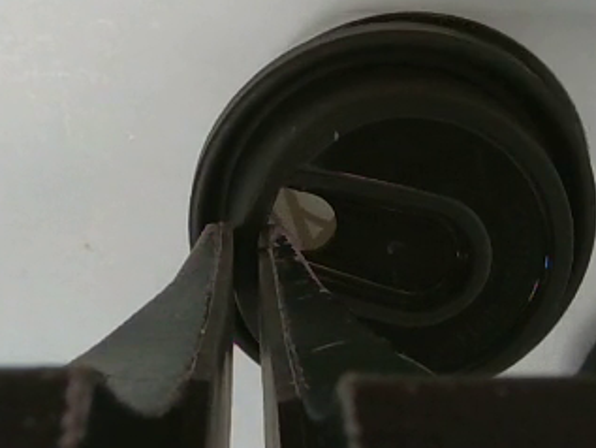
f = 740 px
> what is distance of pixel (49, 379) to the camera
0.035 m.
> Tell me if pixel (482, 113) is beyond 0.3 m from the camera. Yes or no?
No.
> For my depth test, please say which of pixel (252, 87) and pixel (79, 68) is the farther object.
Pixel (79, 68).
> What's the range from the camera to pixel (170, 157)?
0.267 m.
